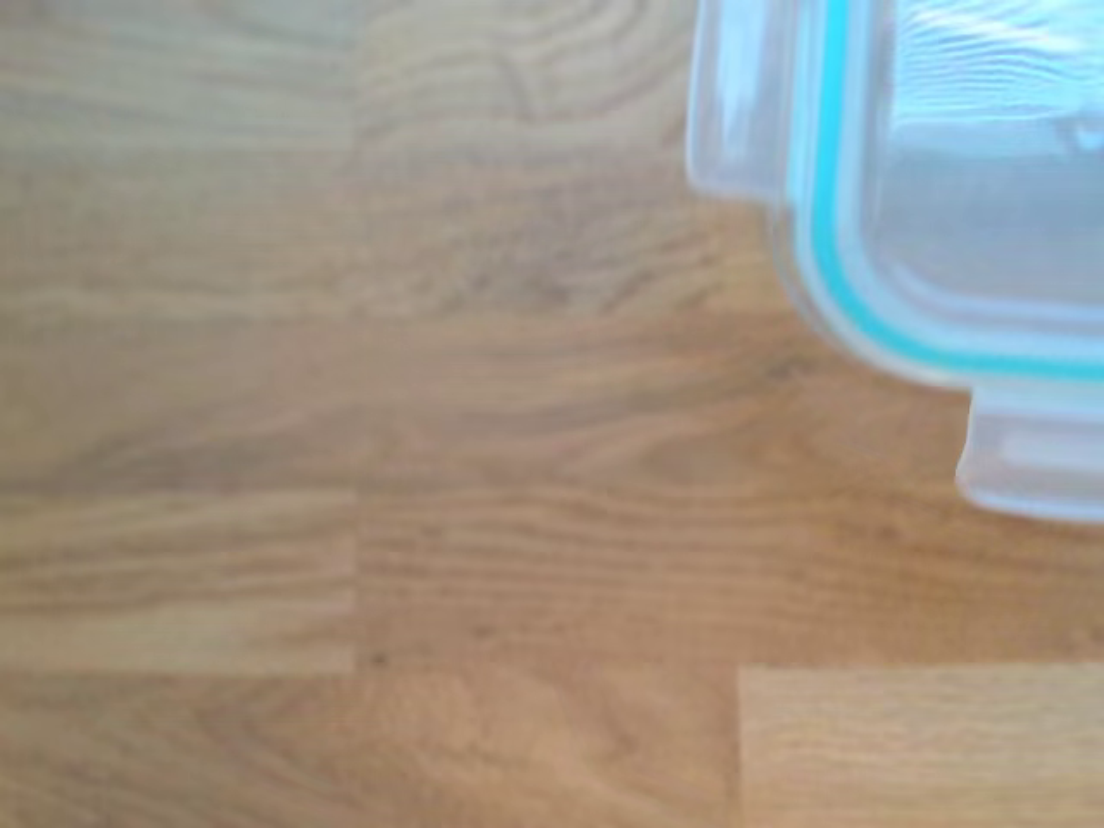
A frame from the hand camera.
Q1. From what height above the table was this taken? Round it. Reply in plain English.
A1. It's 11 inches up.

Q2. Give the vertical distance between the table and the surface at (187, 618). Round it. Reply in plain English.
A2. Its height is 0 inches.

